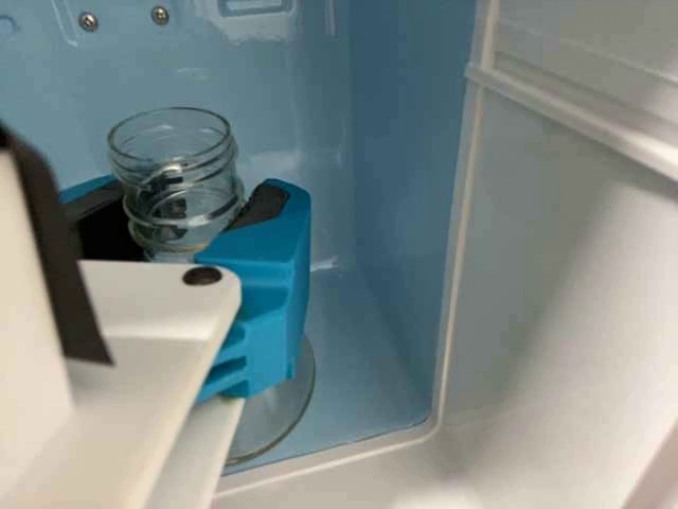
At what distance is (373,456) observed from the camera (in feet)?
0.663

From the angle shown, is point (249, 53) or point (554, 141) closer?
point (554, 141)

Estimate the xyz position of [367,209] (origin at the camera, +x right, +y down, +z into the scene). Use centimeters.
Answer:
(1.5, -2.2, 22.0)

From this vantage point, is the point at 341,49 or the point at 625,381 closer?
the point at 625,381

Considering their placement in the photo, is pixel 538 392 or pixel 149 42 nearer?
pixel 538 392

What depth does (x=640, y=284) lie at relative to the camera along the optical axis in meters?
0.085

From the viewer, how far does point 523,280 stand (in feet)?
0.383

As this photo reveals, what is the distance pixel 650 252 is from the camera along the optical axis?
8.0cm

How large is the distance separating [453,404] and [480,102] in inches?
4.60

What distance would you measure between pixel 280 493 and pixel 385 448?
0.048 metres

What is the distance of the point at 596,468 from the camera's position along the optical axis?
0.376 ft

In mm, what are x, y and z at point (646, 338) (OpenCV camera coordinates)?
(59, 16, 88)

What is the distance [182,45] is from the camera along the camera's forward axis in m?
0.195

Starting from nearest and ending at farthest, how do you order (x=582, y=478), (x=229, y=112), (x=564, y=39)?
(x=564, y=39) < (x=582, y=478) < (x=229, y=112)

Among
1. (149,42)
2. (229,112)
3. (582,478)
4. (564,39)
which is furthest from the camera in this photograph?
(229,112)

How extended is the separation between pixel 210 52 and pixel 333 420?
17.2 cm

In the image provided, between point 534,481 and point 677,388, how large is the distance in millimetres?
69

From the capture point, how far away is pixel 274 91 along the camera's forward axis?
0.714 ft

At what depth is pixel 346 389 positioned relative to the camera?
22.4cm

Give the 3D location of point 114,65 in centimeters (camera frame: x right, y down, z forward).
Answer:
(-9.1, -7.8, 19.2)

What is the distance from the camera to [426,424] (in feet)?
0.677

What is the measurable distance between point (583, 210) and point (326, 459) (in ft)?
0.509

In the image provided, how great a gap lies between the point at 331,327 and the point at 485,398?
0.112m
